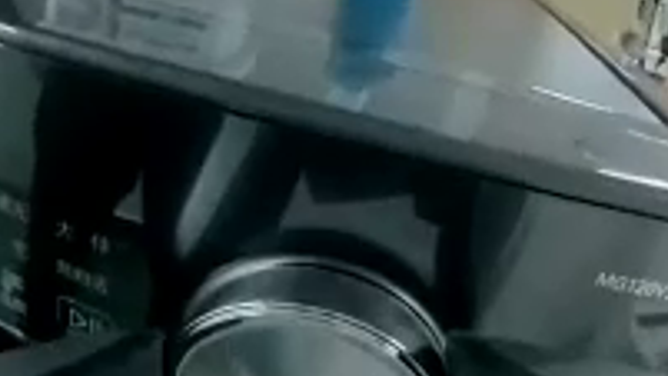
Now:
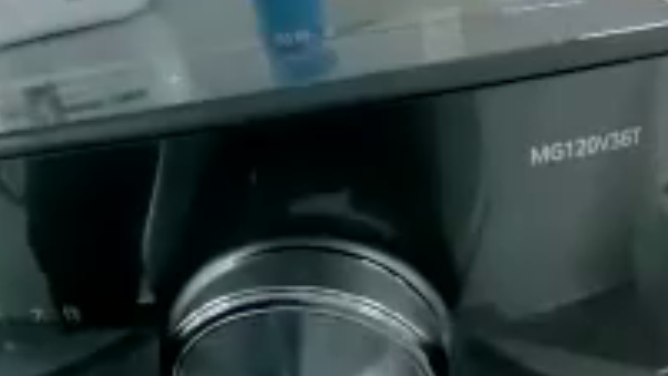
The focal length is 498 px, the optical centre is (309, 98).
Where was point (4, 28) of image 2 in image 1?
out of view
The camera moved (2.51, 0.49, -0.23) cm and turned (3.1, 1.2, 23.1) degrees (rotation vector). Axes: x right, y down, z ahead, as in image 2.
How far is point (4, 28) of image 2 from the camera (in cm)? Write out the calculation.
Match in image 1: out of view, so can't triangulate
Depth ≈ 32.0 cm
